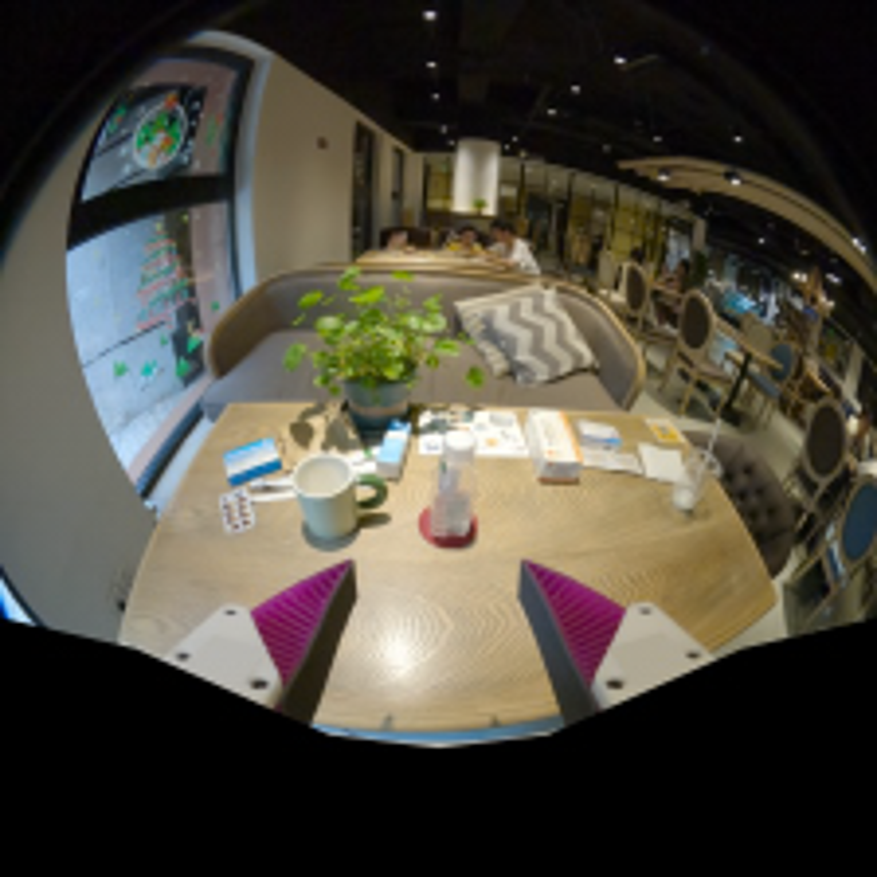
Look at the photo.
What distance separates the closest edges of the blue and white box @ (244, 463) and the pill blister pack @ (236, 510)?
Approximately 1.6 centimetres

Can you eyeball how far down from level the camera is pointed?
Approximately 39 degrees

